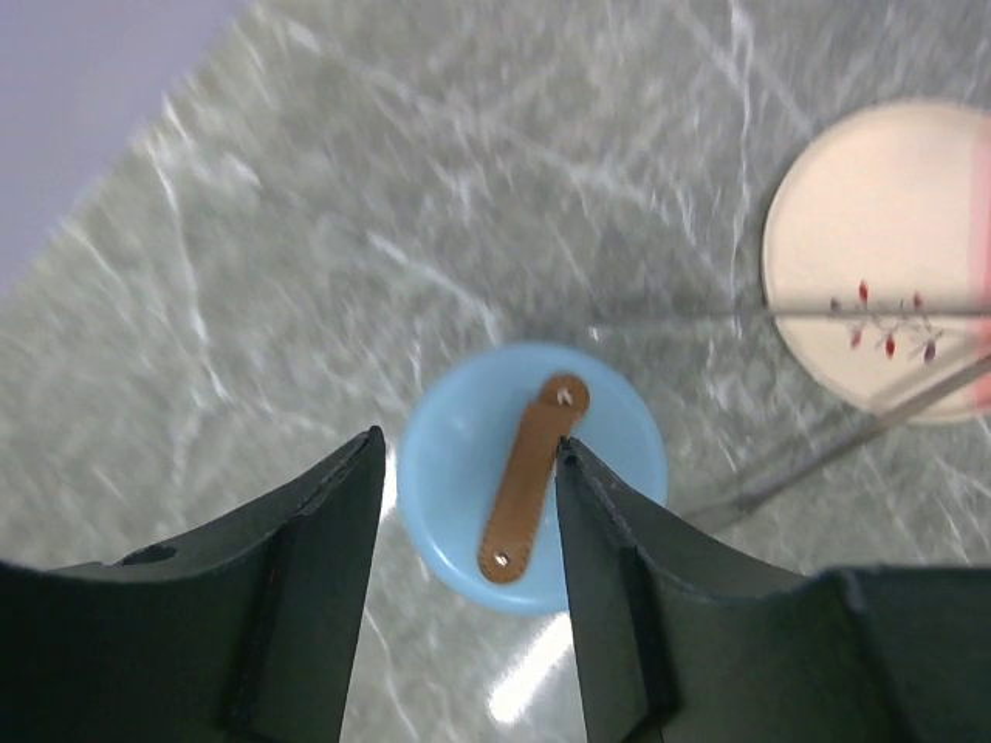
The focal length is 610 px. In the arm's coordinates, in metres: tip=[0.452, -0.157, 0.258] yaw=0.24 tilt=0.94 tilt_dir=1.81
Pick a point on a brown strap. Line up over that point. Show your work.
Brown strap: at (562, 401)
Where the gripper would land: (478, 435)
Gap right in the picture ≈ 0.032 m
Gap up in the picture ≈ 0.014 m
Picture right, in the arm's axes = (cos(yaw), sin(yaw)) = (cos(0.24), sin(0.24)) = (0.971, 0.238)
Picture up, in the arm's axes = (-sin(yaw), cos(yaw)) = (-0.238, 0.971)
Move = gap right * picture right + gap up * picture up = 0.032 * (0.971, 0.238) + 0.014 * (-0.238, 0.971) = (0.028, 0.021) m
Target = tip + move = (0.452, -0.157) + (0.028, 0.021) = (0.480, -0.136) m
Length of the move = sqrt(0.028^2 + 0.021^2) = 0.035 m
Lined up before the move (within 0.02 m)? 0.035 >= 0.02, so no
